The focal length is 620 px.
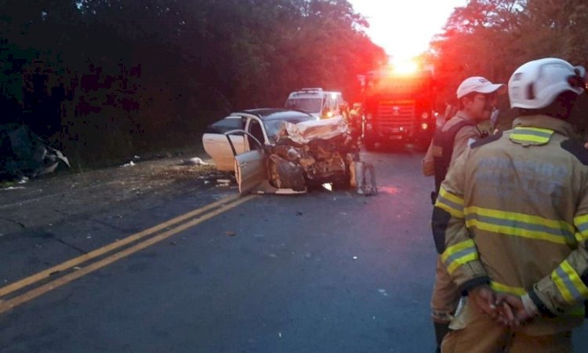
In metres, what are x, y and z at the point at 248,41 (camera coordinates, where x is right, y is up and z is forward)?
(-2.00, 5.95, 27.30)

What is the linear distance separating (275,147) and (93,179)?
518cm

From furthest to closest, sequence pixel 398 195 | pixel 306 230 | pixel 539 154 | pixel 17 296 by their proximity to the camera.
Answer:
pixel 398 195 → pixel 306 230 → pixel 17 296 → pixel 539 154

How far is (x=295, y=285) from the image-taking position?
594cm

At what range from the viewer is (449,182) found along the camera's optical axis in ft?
8.43

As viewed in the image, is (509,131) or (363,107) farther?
(363,107)

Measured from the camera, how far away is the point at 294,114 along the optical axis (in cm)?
1387

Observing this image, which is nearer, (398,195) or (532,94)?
(532,94)

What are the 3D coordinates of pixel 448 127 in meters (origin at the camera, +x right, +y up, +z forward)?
(1.01, 0.32, 4.04)

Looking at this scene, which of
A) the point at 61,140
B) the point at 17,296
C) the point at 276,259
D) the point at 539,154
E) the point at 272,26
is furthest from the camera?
the point at 272,26

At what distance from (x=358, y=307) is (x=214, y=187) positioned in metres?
7.84

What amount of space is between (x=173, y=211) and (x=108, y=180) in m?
4.72

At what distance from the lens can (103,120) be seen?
2247 centimetres

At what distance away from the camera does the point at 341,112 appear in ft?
74.4

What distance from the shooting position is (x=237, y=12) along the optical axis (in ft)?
80.0

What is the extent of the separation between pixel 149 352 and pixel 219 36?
71.5 feet

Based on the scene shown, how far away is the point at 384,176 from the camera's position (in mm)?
14195

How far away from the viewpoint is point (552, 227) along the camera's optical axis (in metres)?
2.27

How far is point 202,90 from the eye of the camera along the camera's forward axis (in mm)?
29297

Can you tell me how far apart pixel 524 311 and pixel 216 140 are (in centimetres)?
1179

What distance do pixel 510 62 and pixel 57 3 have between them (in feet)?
66.8

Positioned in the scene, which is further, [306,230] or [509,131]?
[306,230]

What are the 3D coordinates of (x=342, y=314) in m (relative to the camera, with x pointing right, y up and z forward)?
(0.40, -1.15, 5.17)
